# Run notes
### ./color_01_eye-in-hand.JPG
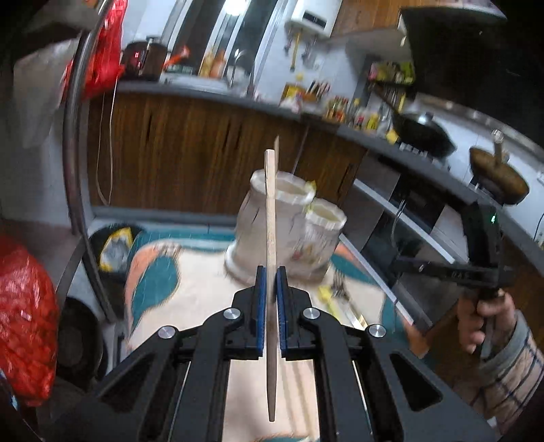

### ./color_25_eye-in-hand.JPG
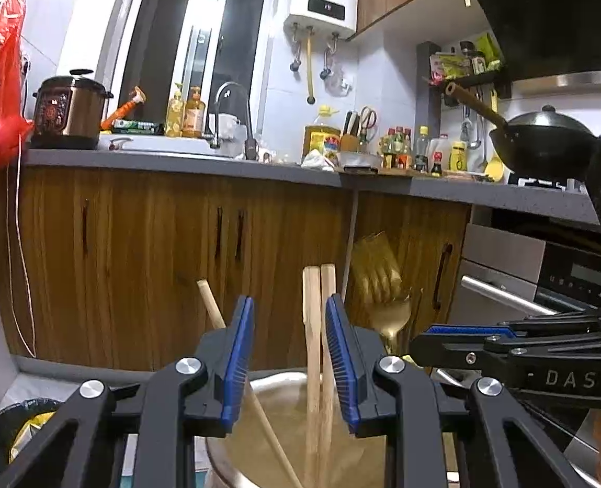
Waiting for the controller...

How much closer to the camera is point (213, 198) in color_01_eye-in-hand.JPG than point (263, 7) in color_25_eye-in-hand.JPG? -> 27.5 cm
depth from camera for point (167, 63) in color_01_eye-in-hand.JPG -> 108.3 cm
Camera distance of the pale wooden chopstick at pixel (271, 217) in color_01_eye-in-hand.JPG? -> 13.8 cm
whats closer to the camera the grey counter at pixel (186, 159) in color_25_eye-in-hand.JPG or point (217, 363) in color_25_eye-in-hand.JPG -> Point (217, 363) in color_25_eye-in-hand.JPG
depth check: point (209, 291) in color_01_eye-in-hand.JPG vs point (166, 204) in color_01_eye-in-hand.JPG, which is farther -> Point (166, 204) in color_01_eye-in-hand.JPG
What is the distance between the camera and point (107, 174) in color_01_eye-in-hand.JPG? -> 85.9 cm
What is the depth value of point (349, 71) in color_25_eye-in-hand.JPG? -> 149.1 cm
